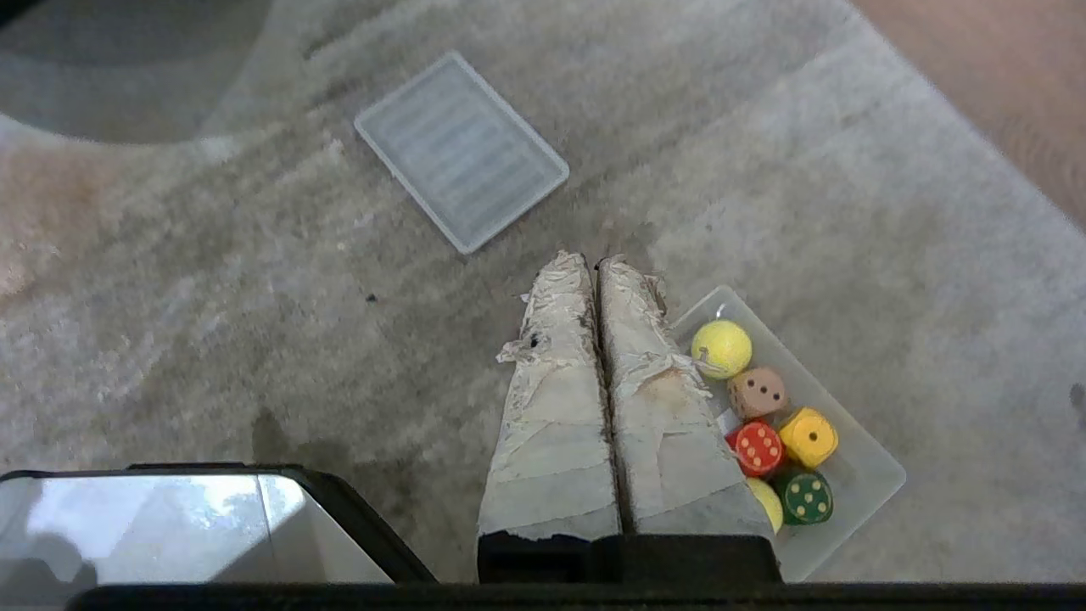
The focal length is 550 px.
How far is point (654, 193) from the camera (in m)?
0.718
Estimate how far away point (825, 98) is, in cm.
74.2
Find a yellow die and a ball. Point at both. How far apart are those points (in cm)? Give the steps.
Yellow die: at (808, 435), depth ≈ 57.0 cm
Ball: at (722, 349), depth ≈ 59.5 cm
Gap across the image ≈ 12.2 cm
Depth gap = 59.5 - 57.0 = 2.5 cm
Total distance = √(gap across the image² + depth gap²) = √(12.2² + 2.5²) = 12.5 cm
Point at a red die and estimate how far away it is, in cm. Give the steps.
Position in the image: (756, 444)
Opposite edges: (745, 424), (770, 472)
Span in the image = √((770 - 745)² + (472 - 424)²) = 54 px
True span ≈ 5.4 cm
Depth = focal length · true span / span in the image = 550 · 5.4 / 54 = 55.0 cm
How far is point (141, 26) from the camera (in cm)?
86.7
